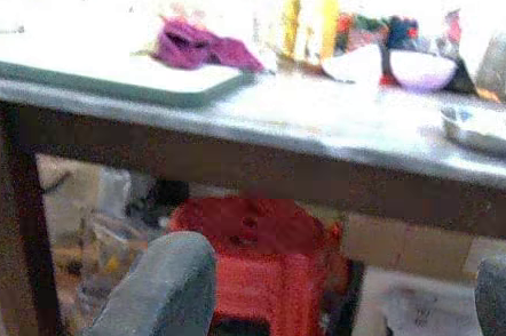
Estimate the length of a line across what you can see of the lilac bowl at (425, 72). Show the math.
True size ≈ 12.8 cm
Edge pixels: (390, 67), (451, 77)
Size in pixels = √((451 − 390)² + (77 − 67)²) = 62 px
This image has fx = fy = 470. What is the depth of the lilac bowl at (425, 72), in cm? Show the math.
Distance from the camera = focal length × true size ÷ size in pixels = 470 × 12.8 ÷ 62 = 97.0 cm
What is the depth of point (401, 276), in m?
1.10
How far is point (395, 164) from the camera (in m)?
0.53
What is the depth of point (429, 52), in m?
1.07
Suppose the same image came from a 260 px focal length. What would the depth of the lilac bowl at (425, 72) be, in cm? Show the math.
Distance from the camera = focal length × true size ÷ size in pixels = 260 × 12.8 ÷ 62 = 53.7 cm
